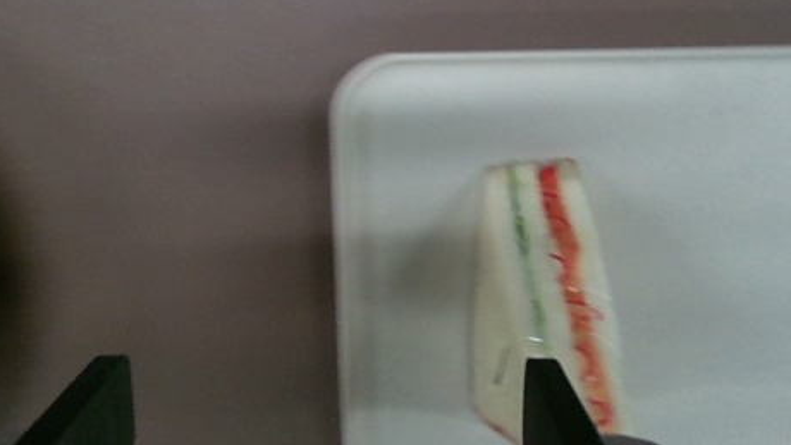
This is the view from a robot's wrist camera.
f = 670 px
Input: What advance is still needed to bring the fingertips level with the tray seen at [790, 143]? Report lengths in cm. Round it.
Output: 20
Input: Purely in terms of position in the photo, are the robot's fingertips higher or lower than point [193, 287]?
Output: lower
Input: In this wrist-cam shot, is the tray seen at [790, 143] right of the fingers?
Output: yes
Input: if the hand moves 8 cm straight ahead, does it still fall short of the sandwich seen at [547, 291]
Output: yes
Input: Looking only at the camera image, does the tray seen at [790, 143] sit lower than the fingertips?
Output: no
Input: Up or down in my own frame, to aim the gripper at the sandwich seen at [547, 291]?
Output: down
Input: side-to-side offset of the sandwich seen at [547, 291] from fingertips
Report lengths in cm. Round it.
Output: 9 to the right
